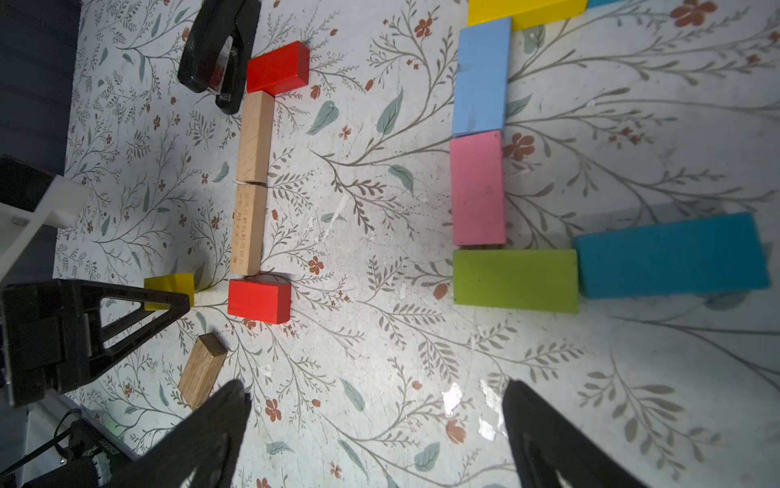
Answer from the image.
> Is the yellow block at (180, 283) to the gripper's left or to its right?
left
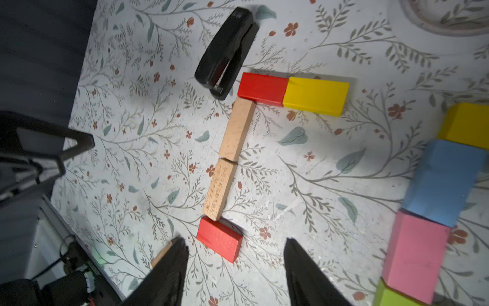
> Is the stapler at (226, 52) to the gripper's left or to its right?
left
